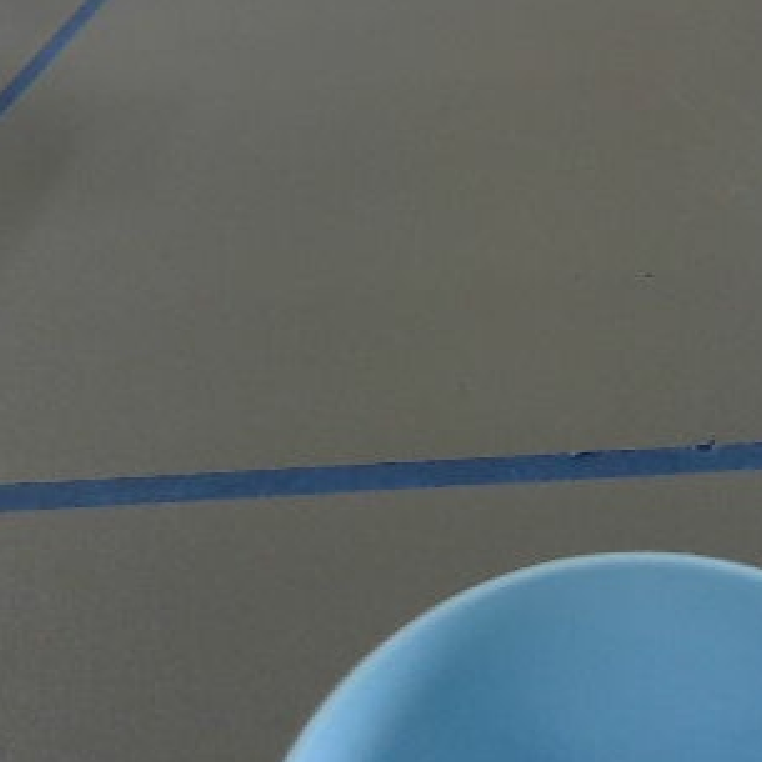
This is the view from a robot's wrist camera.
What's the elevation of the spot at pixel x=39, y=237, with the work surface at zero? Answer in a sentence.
Measured up from the work surface, the spot at pixel x=39, y=237 is at 0.0cm.
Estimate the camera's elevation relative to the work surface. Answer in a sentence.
The camera is 19.0cm above the work surface.
